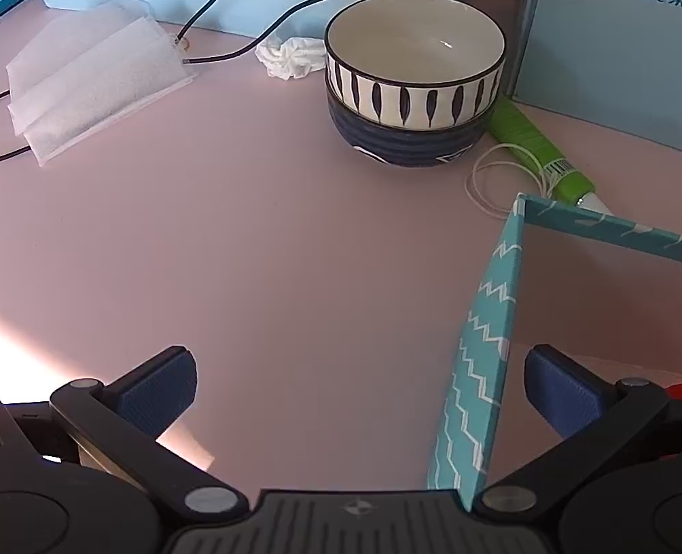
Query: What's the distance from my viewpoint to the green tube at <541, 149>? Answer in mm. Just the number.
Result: 296
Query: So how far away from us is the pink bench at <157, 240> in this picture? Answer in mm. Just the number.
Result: 287
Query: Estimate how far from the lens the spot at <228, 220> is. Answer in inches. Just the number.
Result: 11.5
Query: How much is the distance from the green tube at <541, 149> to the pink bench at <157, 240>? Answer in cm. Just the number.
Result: 24.3
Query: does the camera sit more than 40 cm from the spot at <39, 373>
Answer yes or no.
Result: no
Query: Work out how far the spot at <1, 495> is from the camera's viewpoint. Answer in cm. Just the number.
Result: 5.5
